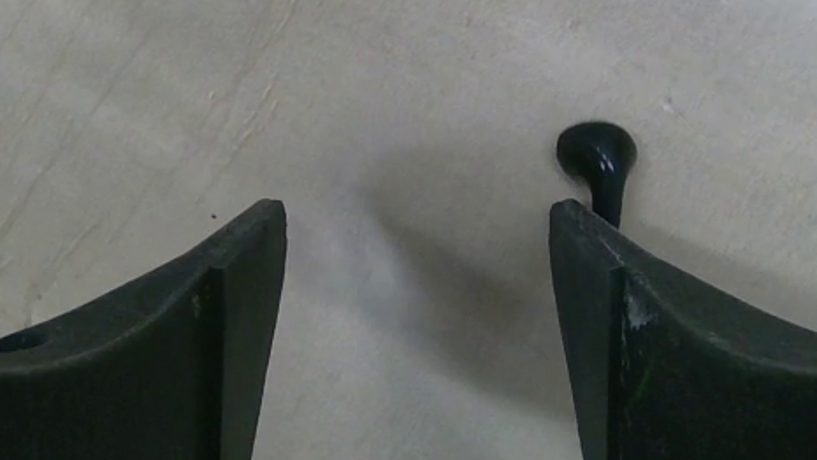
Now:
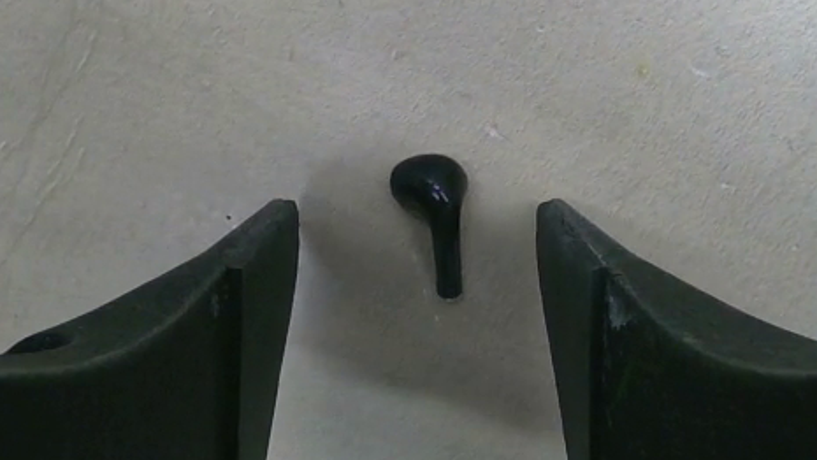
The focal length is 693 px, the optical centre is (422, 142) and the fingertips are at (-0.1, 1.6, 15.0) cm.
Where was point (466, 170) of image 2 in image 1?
[636, 143]
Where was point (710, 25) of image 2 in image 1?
out of view
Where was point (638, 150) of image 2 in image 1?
out of view
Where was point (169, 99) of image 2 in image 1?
[354, 59]
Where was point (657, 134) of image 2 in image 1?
out of view
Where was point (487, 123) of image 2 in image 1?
[661, 97]
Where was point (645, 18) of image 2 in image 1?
out of view
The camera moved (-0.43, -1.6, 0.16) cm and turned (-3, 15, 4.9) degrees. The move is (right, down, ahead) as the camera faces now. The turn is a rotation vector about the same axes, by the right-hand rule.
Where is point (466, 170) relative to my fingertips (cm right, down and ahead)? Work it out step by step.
In image 1: (636, 143)
Lens distortion: small
Without the rotation = (636, 143) rotated by (3, -15, -4.9) degrees = (446, 97)
Shift in y = 97 - 170 = -73 px
Pixels from centre = 97 - 142 = -45 px
Depth = (focal length * move down - pixels from centre * move ahead) / shift = (693 * (-1.6) - (-45) * 0.16) / (-73) = (-1108.8 - (-7.2)) / (-73) = -1101.6 / (-73) = 15.1 cm
Right of the camera = (x - centre x) * depth / focal length = (466 - 422) * 15.1 / 693 = 1.0 cm
Down from the camera = (y - centre y) * depth / focal length = (170 - 142) * 15.1 / 693 = 0.6 cm
From the fingertips = (right, down, depth) - fingertips = (1.0, 0.6, 15.1) - (-0.1, 1.6, 15.0) = (1.1, -1.0, 0.1) cm
Would the fingertips close on that exact spot? maybe
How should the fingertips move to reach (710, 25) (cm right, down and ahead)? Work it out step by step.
In image 1: out of view, so can't triangulate
Depth by eye ≈ 14.5 cm
Right of the camera = (x - centre x) * depth / focal length = (710 - 422) * 14.5 / 693 = 6.0 cm
Down from the camera = (y - centre y) * depth / focal length = (25 - 142) * 14.5 / 693 = -2.4 cm
From the fingertips = (right, down, depth) - fingertips = (6.0, -2.4, 14.5) - (-0.1, 1.6, 15.0) = (6.1, -4.0, -0.5) cm
Would the fingertips close on that exact spot? no
